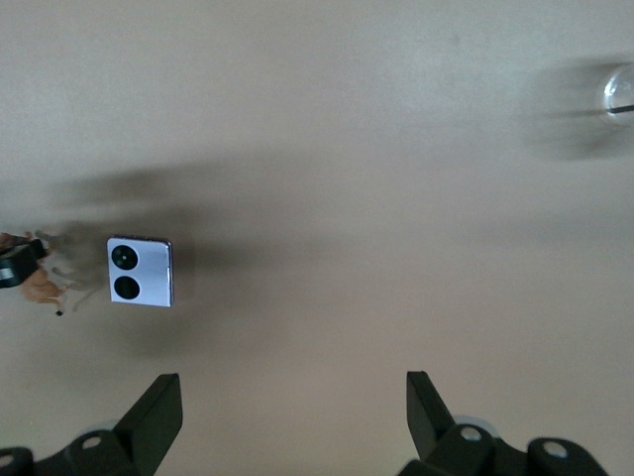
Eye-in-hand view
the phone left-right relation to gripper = left
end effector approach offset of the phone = 29.6 centimetres
